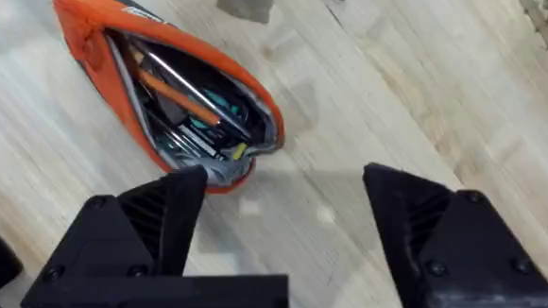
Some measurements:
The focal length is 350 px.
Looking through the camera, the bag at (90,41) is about 11.2 in away.
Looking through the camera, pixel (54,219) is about 13.8 in away.
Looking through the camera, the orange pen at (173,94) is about 12.6 in away.
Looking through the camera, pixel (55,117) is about 13.9 in away.
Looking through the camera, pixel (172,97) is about 12.6 in away.
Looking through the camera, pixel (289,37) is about 14.6 in away.
